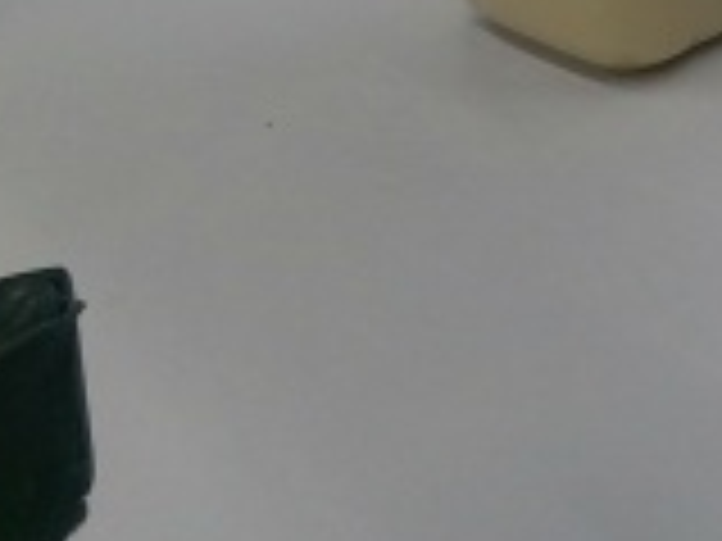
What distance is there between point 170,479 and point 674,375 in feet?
0.32

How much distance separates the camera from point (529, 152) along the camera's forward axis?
25.4cm

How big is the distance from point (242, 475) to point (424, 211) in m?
0.08

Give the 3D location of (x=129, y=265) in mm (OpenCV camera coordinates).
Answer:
(-54, -1, 240)

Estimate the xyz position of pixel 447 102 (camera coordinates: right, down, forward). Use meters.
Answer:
(0.025, -0.048, 0.279)

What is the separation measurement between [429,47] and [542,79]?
43 millimetres

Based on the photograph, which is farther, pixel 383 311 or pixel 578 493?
pixel 383 311

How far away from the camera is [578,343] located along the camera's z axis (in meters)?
0.20

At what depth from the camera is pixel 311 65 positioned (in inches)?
12.20

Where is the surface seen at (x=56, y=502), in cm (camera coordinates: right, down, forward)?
(-2.5, 1.9, 8.5)

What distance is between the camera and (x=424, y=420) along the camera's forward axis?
0.613 feet

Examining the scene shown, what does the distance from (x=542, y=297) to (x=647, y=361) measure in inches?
1.13

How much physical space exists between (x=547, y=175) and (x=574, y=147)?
0.01 metres

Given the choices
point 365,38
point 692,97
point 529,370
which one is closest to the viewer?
point 529,370

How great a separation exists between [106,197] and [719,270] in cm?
15.6

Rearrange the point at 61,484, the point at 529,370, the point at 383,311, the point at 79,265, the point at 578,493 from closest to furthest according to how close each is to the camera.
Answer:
the point at 61,484, the point at 578,493, the point at 529,370, the point at 383,311, the point at 79,265

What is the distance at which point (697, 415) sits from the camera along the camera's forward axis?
0.581ft

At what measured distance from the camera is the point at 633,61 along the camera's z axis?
26.8 cm

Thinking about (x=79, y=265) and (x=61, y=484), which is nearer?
(x=61, y=484)

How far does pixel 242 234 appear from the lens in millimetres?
243

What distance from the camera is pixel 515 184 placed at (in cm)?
24.4

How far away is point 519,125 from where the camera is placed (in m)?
0.27
